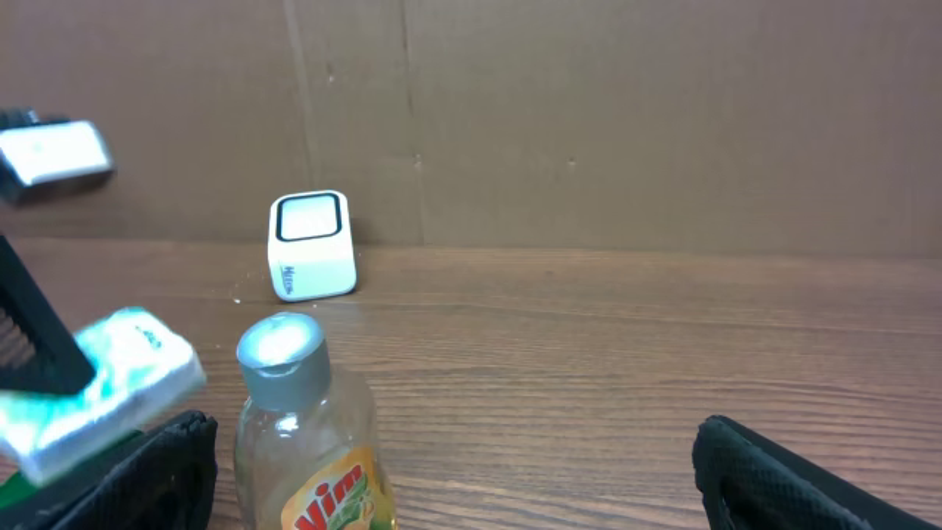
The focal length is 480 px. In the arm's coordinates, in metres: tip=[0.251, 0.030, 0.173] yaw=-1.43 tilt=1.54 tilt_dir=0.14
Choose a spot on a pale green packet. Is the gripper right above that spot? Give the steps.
Pale green packet: pixel (56, 429)
Where the gripper would land: below the picture
Gap right in the picture ≈ -0.175 m
Gap up in the picture ≈ 0.077 m
Picture right, in the arm's axes = (cos(yaw), sin(yaw)) = (cos(-1.43), sin(-1.43)) = (0.140, -0.990)
Picture up, in the arm's axes = (-sin(yaw), cos(yaw)) = (0.990, 0.140)
Move = gap right × picture right + gap up × picture up = -0.175 × (0.140, -0.990) + 0.077 × (0.990, 0.140) = (0.052, 0.184) m
New position = tip + move = (0.251, 0.030) + (0.052, 0.184) = (0.303, 0.214) m
Distance to move = √(0.052² + 0.184²) = 0.191 m
Lined up (within 0.02 m)? 0.191 ≥ 0.02, so no
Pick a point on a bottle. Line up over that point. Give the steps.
Bottle: pixel (312, 485)
Where the gripper would land: below the picture
Gap right in the picture ≈ -0.061 m
Gap up in the picture ≈ 0.053 m
Picture right, in the arm's axes = (cos(yaw), sin(yaw)) = (cos(-1.43), sin(-1.43)) = (0.140, -0.990)
Picture up, in the arm's axes = (-sin(yaw), cos(yaw)) = (0.990, 0.140)
Move = gap right × picture right + gap up × picture up = -0.061 × (0.140, -0.990) + 0.053 × (0.990, 0.140) = (0.044, 0.068) m
New position = tip + move = (0.251, 0.030) + (0.044, 0.068) = (0.295, 0.098) m
Distance to move = √(0.044² + 0.068²) = 0.081 m
Lined up to begin with (within 0.02 m)? 0.081 ≥ 0.02, so no
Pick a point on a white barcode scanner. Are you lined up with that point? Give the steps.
White barcode scanner: pixel (312, 265)
Where the gripper would land: below the picture
Gap right in the picture ≈ -0.172 m
Gap up in the picture ≈ 0.387 m
Picture right, in the arm's axes = (cos(yaw), sin(yaw)) = (cos(-1.43), sin(-1.43)) = (0.140, -0.990)
Picture up, in the arm's axes = (-sin(yaw), cos(yaw)) = (0.990, 0.140)
Move = gap right × picture right + gap up × picture up = -0.172 × (0.140, -0.990) + 0.387 × (0.990, 0.140) = (0.359, 0.224) m
New position = tip + move = (0.251, 0.030) + (0.359, 0.224) = (0.610, 0.254) m
Distance to move = √(0.359² + 0.224²) = 0.423 m
Lined up (within 0.02 m)? 0.423 ≥ 0.02, so no
